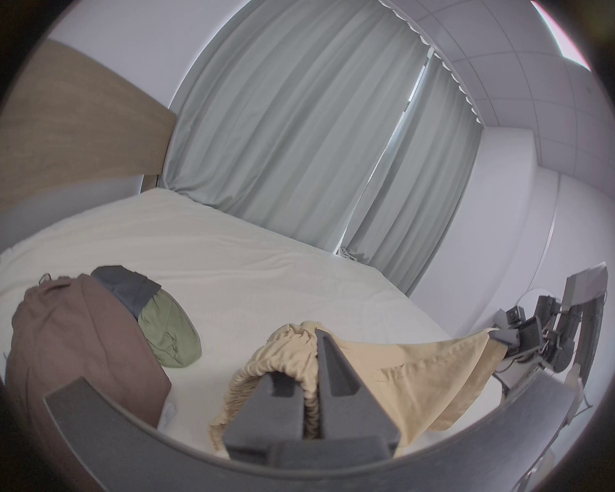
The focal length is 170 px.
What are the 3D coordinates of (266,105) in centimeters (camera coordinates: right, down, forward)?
(-25.6, -89.6, 84.3)

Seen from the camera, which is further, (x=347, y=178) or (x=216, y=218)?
(x=347, y=178)

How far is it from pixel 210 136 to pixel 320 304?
1.134 metres

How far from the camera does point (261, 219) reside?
115.3 centimetres

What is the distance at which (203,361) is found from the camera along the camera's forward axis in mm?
221

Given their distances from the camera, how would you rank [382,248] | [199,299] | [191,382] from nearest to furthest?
[191,382], [199,299], [382,248]

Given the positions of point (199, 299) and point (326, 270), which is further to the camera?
point (326, 270)

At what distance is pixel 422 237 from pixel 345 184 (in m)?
1.133

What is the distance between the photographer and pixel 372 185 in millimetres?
1257

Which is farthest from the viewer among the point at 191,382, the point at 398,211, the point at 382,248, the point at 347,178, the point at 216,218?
the point at 382,248

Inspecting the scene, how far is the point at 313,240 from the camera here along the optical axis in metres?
1.336

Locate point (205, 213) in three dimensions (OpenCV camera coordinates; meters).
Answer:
(-0.580, -0.189, 0.851)

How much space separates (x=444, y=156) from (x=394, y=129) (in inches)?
29.03

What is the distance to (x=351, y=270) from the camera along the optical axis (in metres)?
1.165

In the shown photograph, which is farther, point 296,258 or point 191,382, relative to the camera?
point 296,258

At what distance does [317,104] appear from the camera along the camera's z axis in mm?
896

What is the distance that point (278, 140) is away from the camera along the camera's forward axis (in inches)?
38.33

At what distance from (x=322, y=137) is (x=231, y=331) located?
46.94 inches

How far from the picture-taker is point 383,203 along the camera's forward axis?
4.297 ft

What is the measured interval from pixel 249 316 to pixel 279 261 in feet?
1.275

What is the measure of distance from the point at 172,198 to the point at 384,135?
61.39 inches

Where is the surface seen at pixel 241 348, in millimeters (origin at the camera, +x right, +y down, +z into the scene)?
(-130, 204, 286)

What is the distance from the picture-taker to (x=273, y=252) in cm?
81.8
